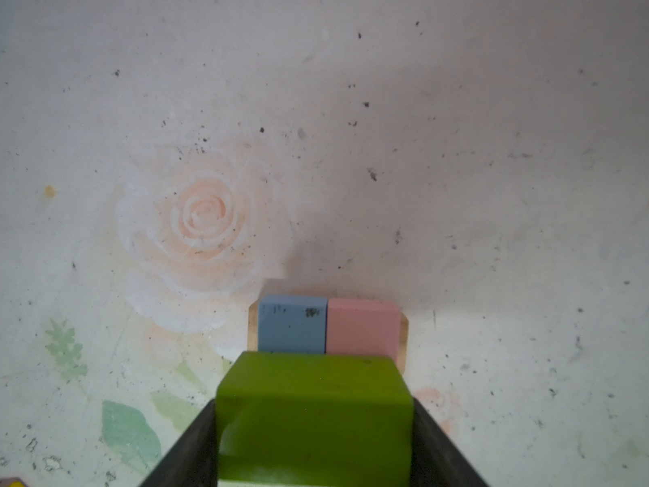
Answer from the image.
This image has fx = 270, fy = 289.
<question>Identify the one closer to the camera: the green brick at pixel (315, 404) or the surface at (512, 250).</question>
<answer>the green brick at pixel (315, 404)</answer>
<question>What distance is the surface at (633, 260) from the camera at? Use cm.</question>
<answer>13.3 cm</answer>
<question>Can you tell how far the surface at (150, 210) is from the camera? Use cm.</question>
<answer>14.0 cm</answer>
